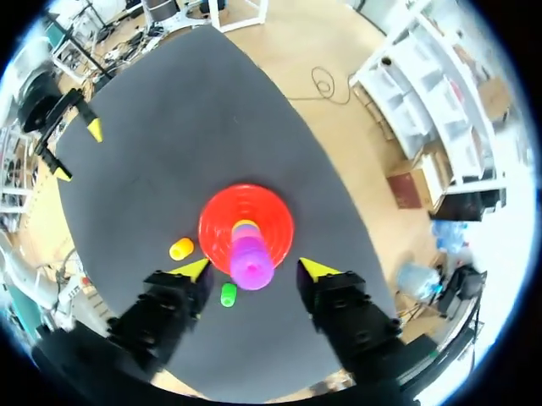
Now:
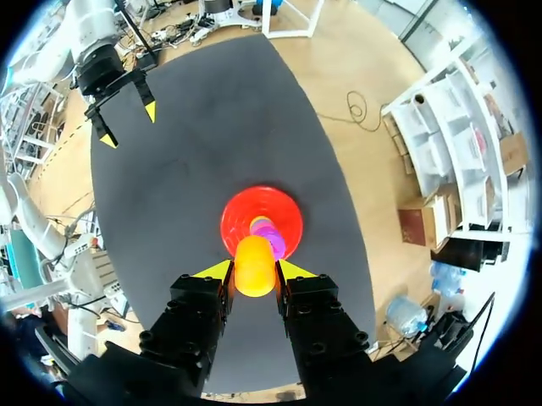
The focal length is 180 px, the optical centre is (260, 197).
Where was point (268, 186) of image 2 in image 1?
[245, 184]
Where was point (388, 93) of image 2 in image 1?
[353, 64]
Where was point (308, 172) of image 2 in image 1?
[285, 156]
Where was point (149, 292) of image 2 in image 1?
hidden
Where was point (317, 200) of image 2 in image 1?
[302, 186]
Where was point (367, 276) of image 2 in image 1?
[375, 255]
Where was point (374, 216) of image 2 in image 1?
[364, 188]
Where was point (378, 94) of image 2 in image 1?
[342, 65]
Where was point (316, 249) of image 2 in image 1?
[313, 241]
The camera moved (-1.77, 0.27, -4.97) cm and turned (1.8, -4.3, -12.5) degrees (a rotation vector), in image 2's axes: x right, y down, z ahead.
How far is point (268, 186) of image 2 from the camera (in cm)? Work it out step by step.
Same point in image 1: (245, 184)
Lens distortion: small
Corrected for the turn = (245, 184) rotated by (-1.8, 4.3, 12.5) degrees = (261, 188)
Shift in x = 261 − 268 = -7 px, too small to triangulate
Depth by eye ≈ 38.4 cm
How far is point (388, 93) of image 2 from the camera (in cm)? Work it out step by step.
Same point in image 1: (353, 64)
Lens distortion: too large to triangulate
Depth by eye ≈ 117.6 cm
